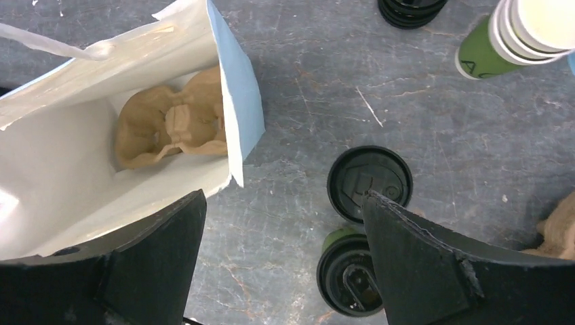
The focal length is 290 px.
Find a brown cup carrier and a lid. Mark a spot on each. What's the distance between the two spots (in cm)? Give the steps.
Brown cup carrier: pixel (170, 121), depth: about 35.5 cm
Lid: pixel (368, 168), depth: about 30.4 cm
Offset across the image: about 23.3 cm
Depth offset = 35.5 - 30.4 = 5.1 cm
Total distance = sqrt(offset across the image^2 + depth offset^2) = sqrt(23.3^2 + 5.1^2) = 23.9 cm
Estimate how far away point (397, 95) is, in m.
0.422
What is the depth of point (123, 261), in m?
0.074
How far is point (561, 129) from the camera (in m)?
0.409
